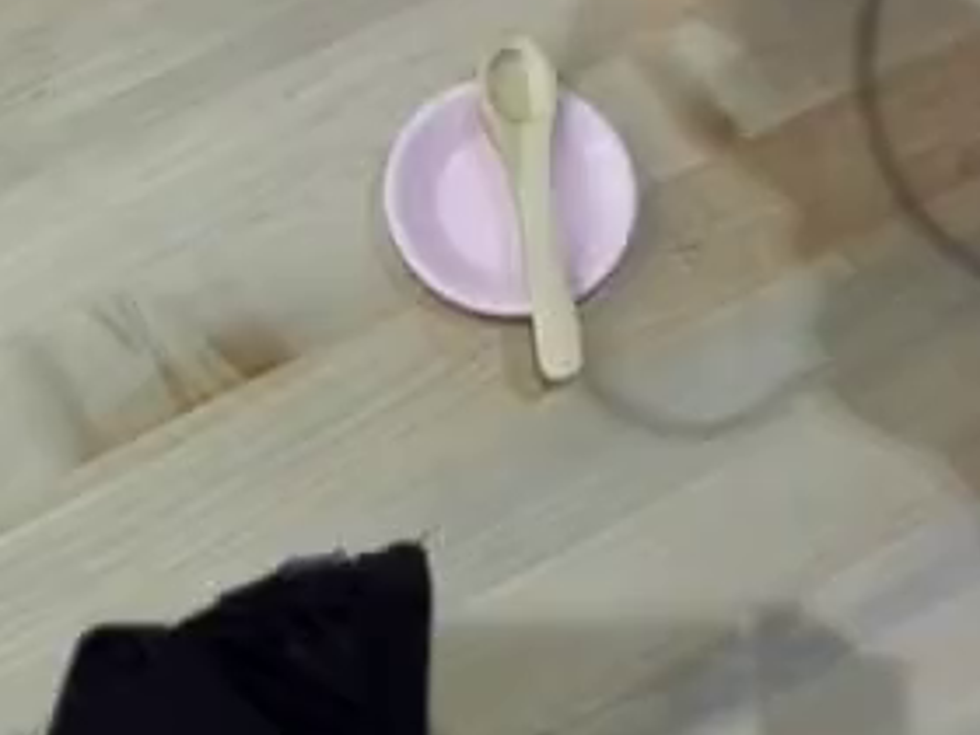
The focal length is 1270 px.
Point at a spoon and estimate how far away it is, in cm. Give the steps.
Location: (519, 82)
Endpoints: (515, 40), (545, 375)
Size in the image = √((545 - 515)² + (375 - 40)²) = 336 px
True size ≈ 10.9 cm
Distance from the camera = focal length × true size / size in the image = 1270 × 10.9 / 336 = 41.2 cm
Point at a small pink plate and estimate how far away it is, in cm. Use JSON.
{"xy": [449, 201], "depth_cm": 40.7}
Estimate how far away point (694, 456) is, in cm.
40.0
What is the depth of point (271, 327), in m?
0.40
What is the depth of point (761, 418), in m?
0.40
